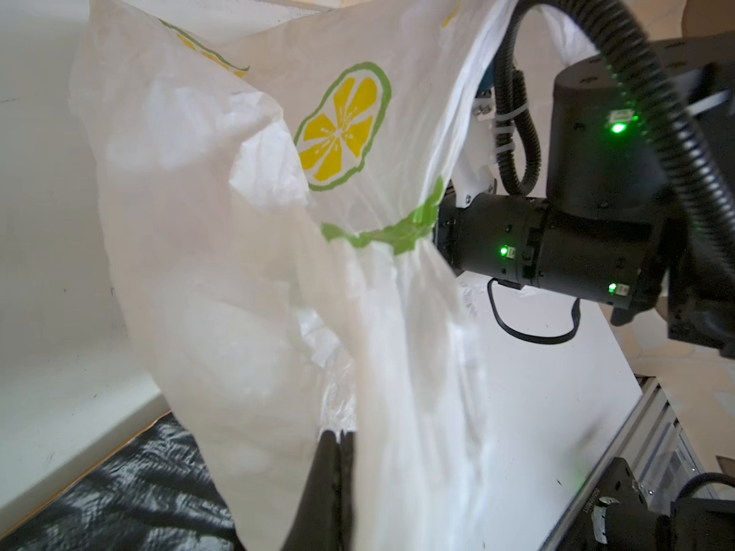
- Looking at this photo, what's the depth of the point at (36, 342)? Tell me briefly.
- Close to 194mm.
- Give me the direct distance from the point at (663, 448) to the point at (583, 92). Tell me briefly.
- roughly 657mm
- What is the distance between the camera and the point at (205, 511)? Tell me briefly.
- 206mm, roughly.
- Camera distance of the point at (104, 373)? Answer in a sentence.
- That's 208mm.
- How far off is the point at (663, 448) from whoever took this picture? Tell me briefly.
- 543mm.
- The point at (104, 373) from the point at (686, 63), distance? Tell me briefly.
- Just about 352mm.
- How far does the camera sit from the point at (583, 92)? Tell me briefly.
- Close to 136mm.
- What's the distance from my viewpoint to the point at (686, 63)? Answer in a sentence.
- I'd say 127mm.
